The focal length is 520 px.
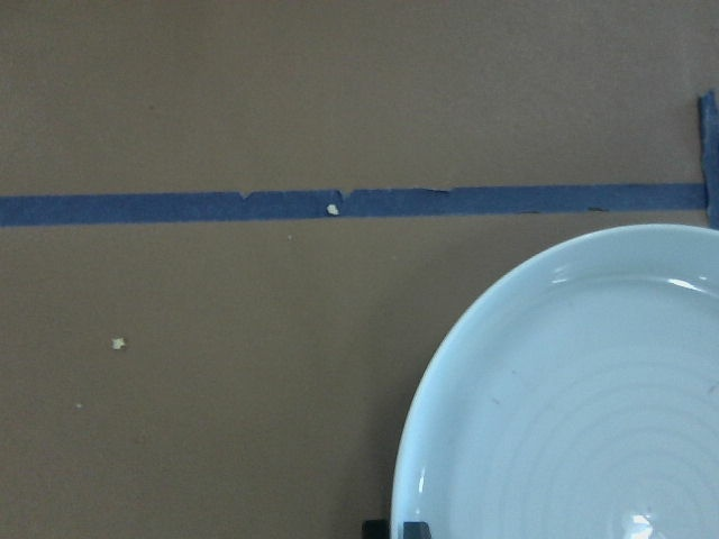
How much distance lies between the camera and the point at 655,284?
0.167 m

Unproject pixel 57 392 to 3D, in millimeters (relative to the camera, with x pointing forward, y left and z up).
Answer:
(156, 90, -36)

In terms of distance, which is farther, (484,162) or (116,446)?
(484,162)

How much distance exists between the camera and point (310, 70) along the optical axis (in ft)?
0.583

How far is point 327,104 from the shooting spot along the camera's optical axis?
0.177 m

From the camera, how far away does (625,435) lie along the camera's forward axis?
6.44 inches

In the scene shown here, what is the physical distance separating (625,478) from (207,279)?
5.70 inches

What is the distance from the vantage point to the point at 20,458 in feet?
0.499

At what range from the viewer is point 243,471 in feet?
0.516

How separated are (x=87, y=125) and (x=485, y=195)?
0.435ft

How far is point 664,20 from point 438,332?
146 mm

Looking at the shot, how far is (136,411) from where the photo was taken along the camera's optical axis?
0.157 meters

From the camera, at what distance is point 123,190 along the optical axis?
16.6 centimetres

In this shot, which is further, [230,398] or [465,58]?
[465,58]

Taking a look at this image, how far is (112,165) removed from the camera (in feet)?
0.548

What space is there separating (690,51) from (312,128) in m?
0.144

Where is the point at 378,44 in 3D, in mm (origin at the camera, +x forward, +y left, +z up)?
(181, -6, 79)

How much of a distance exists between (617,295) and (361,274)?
81mm

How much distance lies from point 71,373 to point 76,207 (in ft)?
0.169

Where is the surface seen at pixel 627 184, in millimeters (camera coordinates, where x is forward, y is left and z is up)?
(183, -94, 31)
